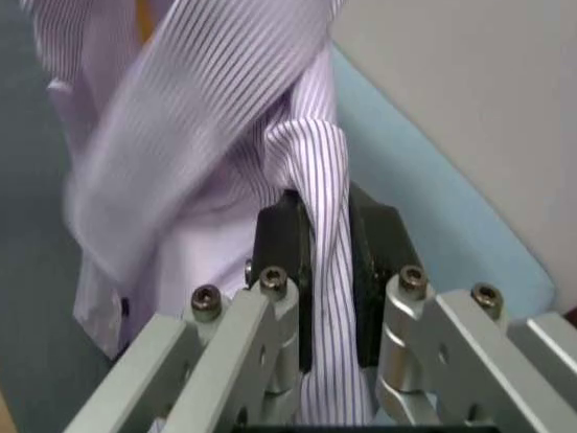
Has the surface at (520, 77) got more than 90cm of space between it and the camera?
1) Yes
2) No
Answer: 2
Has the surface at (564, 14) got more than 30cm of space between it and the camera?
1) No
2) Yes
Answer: 2
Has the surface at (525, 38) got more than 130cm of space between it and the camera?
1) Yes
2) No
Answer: 2
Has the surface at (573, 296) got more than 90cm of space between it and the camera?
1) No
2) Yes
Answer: 1
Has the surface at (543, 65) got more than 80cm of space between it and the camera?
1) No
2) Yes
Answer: 1
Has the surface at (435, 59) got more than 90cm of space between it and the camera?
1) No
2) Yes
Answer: 1
